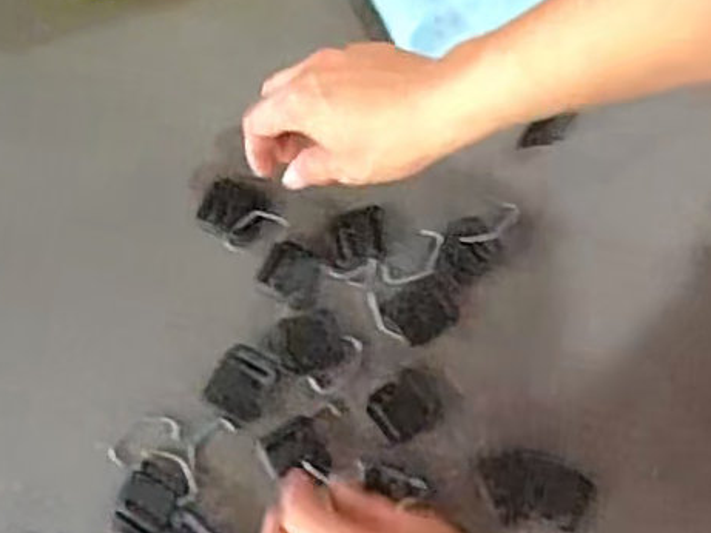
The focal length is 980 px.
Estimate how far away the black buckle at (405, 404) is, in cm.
51.4
